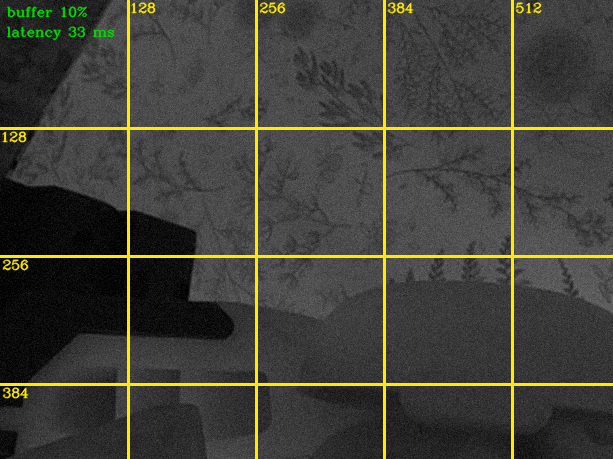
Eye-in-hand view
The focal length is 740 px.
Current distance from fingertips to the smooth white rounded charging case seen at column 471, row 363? 0.8 in
